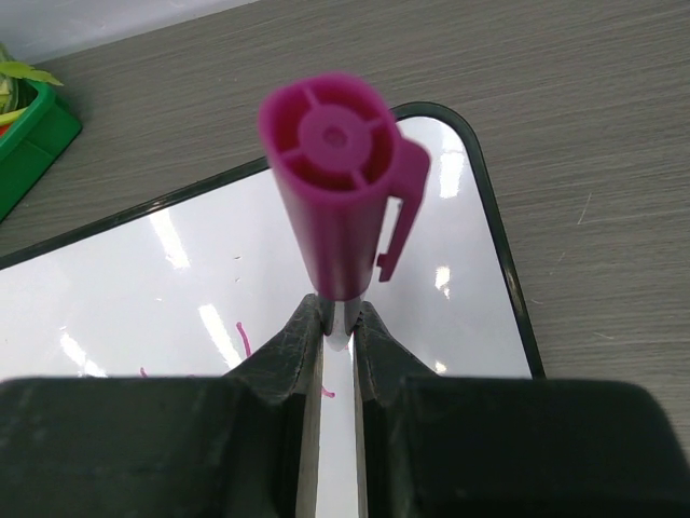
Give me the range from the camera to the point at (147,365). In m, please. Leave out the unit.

0.206

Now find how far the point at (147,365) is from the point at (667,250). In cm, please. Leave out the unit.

33.9

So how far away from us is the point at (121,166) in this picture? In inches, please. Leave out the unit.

18.2

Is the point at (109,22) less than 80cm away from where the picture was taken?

Yes

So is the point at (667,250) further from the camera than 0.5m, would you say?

No

